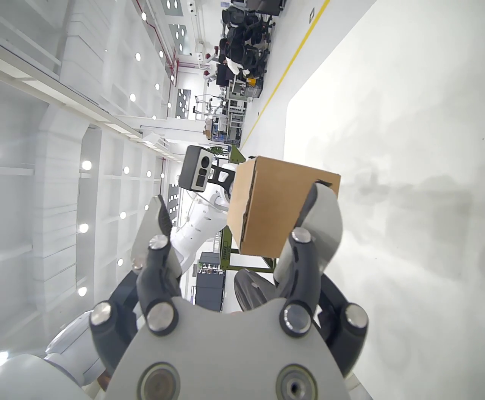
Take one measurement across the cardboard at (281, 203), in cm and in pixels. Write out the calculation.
Real size ≈ 8.4 cm
Edge pixels: (271, 257), (290, 163)
Apparent size = √((290 − 271)² + (257 − 163)²) = 96 px
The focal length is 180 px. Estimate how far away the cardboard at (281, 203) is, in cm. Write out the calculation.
Distance = focal length × real size ÷ apparent size = 180 × 8.4 ÷ 96 = 15.8 cm
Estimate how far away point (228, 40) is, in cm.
267.4
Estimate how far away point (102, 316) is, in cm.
6.5
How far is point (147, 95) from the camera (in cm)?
513.0
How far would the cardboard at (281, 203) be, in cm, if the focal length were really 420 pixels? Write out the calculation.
Distance = focal length × real size ÷ apparent size = 420 × 8.4 ÷ 96 = 36.8 cm
